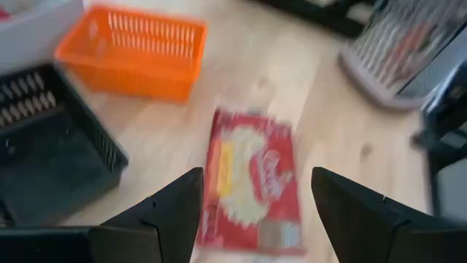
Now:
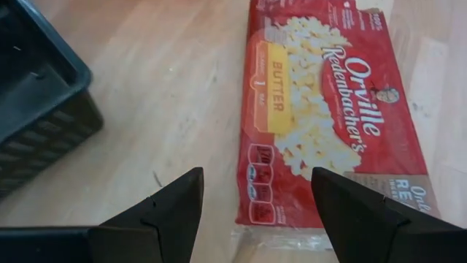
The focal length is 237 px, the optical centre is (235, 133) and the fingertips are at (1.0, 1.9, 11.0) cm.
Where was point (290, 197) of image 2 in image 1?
[226, 232]
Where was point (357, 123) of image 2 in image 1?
[267, 192]
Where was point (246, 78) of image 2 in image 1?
[207, 162]
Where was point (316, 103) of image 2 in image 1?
[245, 179]
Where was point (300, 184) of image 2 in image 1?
[233, 224]
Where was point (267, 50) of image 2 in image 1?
[221, 145]
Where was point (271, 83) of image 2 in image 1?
[221, 166]
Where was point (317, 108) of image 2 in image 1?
[245, 182]
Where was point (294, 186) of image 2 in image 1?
[230, 225]
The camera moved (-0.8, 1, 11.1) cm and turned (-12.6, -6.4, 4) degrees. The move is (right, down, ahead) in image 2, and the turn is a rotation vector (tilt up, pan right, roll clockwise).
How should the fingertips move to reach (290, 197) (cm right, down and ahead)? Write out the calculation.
In image 1: (226, 232)
Lens distortion: small
With the camera's turn undone = (226, 232) rotated by (12.6, 6.4, -4) degrees = (257, 175)
Shift in x = 257 - 290 = -33 px
Pixels from centre = 257 - 235 = 22 px
Depth = (focal length * move right - pixels from centre * move ahead) / shift = (237 * (-0.8) - 22 * 11.1) / (-33) = (-189.6 - 244.2) / (-33) = -433.8 / (-33) = 13.1 cm
Right of the camera = (x - centre x) * depth / focal length = (290 - 235) * 13.1 / 237 = 3.0 cm
Down from the camera = (y - centre y) * depth / focal length = (197 - 133) * 13.1 / 237 = 3.5 cm
From the fingertips = (right, down, depth) - fingertips = (3.0, 3.5, 13.1) - (1.0, 1.9, 11.0) = (2.0, 1.6, 2.1) cm
Would closing now pinch that exact spot? no
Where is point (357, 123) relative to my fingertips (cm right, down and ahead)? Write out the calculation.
In image 1: (267, 192)
Lens distortion: small
With the camera's turn undone = (267, 192) rotated by (12.6, 6.4, -4) degrees = (295, 136)
Shift in x = 295 - 357 = -62 px
Pixels from centre = 295 - 235 = 60 px
Depth = (focal length * move right - pixels from centre * move ahead) / shift = (237 * (-0.8) - 60 * 11.1) / (-62) = (-189.6 - 666) / (-62) = -855.6 / (-62) = 13.8 cm
Right of the camera = (x - centre x) * depth / focal length = (357 - 235) * 13.8 / 237 = 7.1 cm
Down from the camera = (y - centre y) * depth / focal length = (123 - 133) * 13.8 / 237 = -0.6 cm
From the fingertips = (right, down, depth) - fingertips = (7.1, -0.6, 13.8) - (1.0, 1.9, 11.0) = (6.1, -2.5, 2.8) cm
Would closing now pinch that exact spot? no
